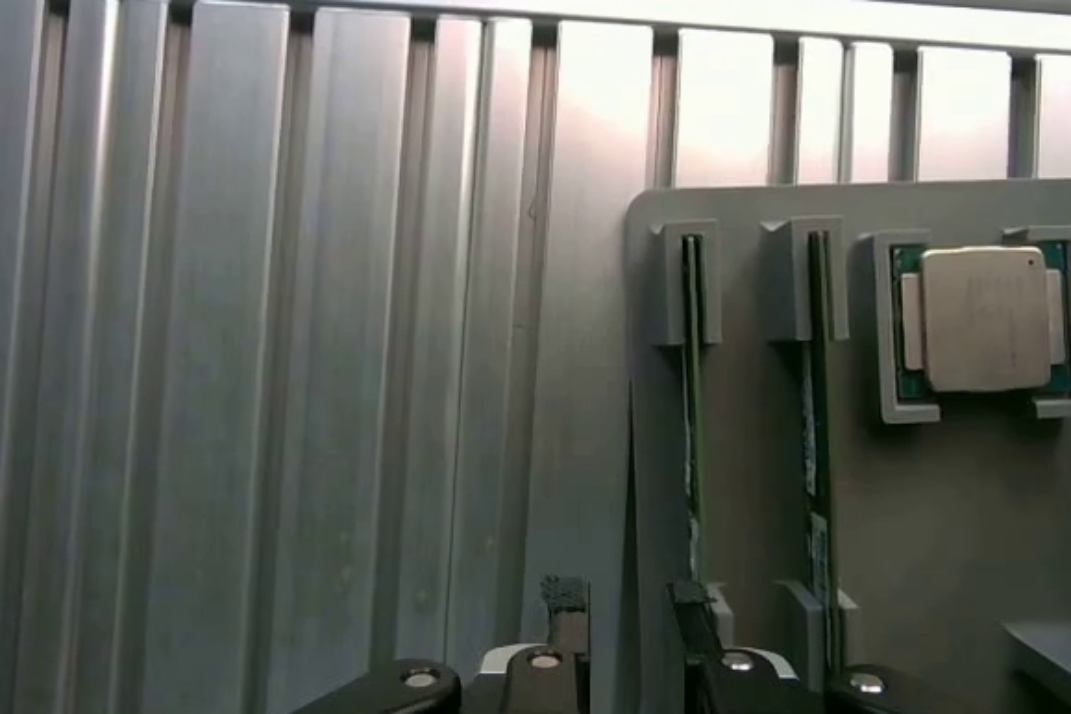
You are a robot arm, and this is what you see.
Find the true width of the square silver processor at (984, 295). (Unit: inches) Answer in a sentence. Side to side, the width of the square silver processor at (984, 295) is about 1.5 in.
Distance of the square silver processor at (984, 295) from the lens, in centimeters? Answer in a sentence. The distance between the lens and the square silver processor at (984, 295) is 21.5 cm.
